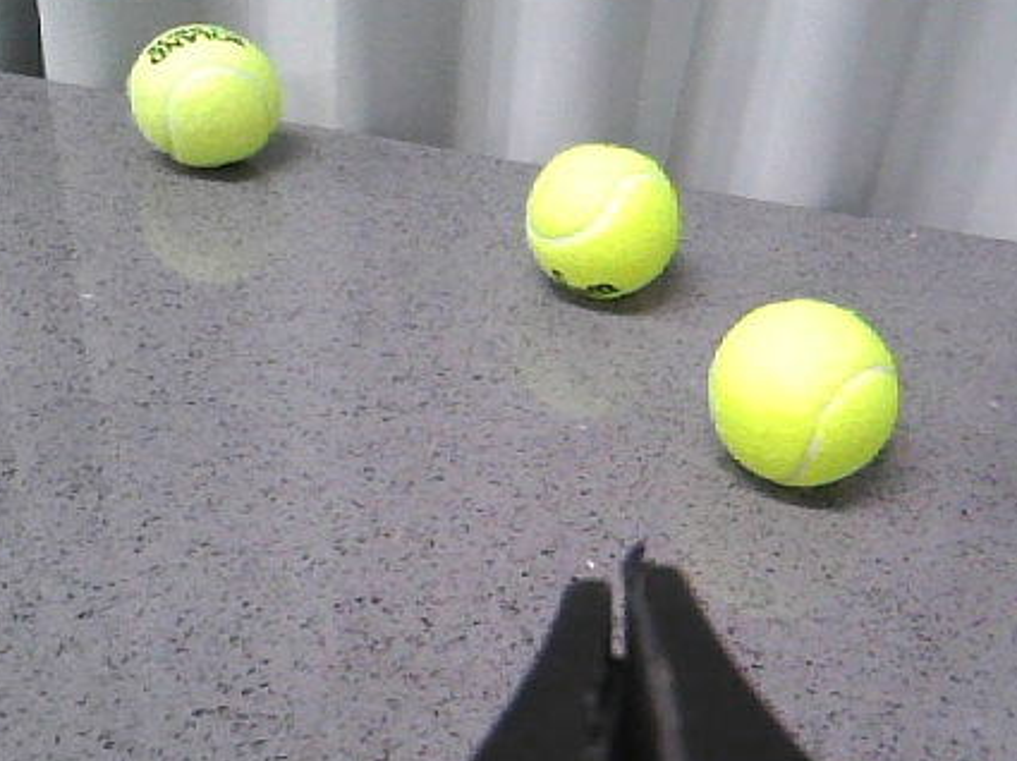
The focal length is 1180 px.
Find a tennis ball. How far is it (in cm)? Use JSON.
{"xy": [800, 376], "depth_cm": 39.7}
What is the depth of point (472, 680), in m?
0.33
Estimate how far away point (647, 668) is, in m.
0.09
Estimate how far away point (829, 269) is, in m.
0.58
